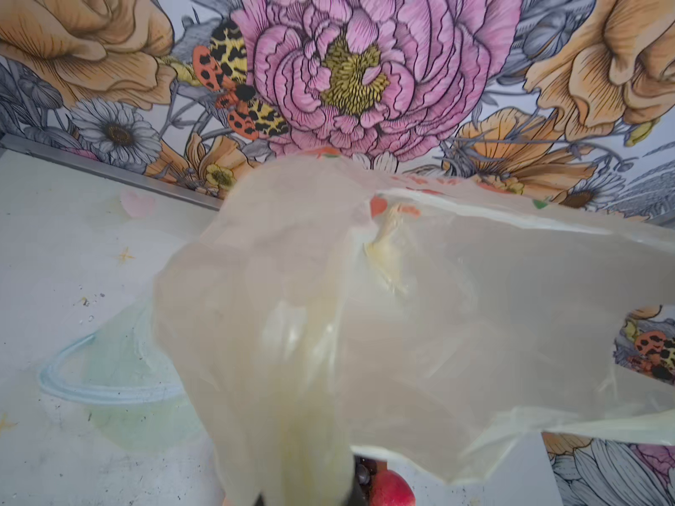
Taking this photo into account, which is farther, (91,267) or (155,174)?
(155,174)

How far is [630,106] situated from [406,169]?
30.8 centimetres

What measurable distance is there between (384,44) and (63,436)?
1.878 feet

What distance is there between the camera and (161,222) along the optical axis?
46.0cm

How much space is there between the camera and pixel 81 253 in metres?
0.382

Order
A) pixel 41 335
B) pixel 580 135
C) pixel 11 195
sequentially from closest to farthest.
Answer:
pixel 41 335 → pixel 11 195 → pixel 580 135

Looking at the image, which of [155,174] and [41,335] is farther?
[155,174]

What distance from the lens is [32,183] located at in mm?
384

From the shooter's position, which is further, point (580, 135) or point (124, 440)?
point (580, 135)

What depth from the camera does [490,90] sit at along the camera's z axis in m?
0.403

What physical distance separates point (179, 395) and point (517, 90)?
0.604 metres

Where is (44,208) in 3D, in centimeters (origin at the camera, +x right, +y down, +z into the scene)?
(-43.4, -6.1, 37.9)

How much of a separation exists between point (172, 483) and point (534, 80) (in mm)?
667

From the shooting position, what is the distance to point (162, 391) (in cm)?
36.8

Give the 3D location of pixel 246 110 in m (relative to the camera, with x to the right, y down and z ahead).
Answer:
(-0.136, -0.197, 0.403)

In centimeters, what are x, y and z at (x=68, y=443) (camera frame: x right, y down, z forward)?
(-30.7, 20.4, 30.3)

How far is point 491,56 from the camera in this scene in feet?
1.206

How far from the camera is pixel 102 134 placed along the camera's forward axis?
424 millimetres

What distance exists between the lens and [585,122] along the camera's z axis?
45.5 centimetres

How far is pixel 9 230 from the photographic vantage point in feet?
1.145

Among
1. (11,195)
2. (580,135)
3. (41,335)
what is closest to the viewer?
(41,335)

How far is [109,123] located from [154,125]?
0.072m

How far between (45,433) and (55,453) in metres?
0.024
